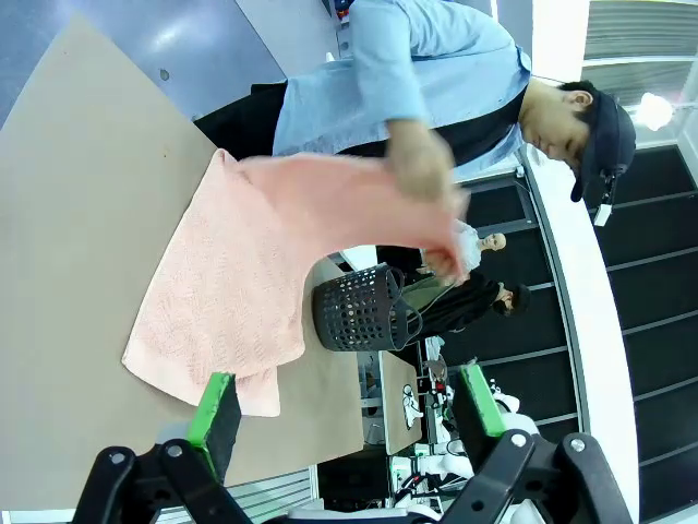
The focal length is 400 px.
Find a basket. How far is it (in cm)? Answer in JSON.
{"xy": [362, 313], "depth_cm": 94.8}
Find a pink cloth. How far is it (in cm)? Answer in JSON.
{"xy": [221, 306], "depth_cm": 63.4}
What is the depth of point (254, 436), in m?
0.643
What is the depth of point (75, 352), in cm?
34.6
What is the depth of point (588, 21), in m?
2.973
